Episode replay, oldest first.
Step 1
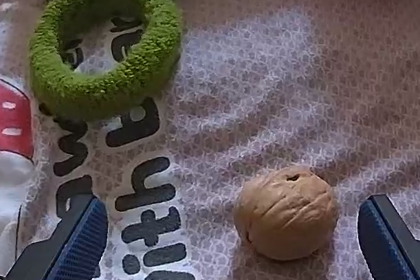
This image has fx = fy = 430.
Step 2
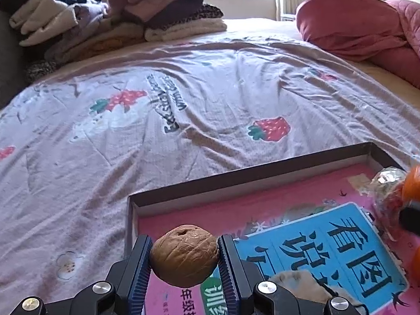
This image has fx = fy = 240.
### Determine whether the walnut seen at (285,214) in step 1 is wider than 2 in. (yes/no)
No

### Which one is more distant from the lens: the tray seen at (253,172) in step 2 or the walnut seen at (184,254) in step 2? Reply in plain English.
The tray.

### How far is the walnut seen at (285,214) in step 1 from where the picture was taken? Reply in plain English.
Estimated at 4.7 in.

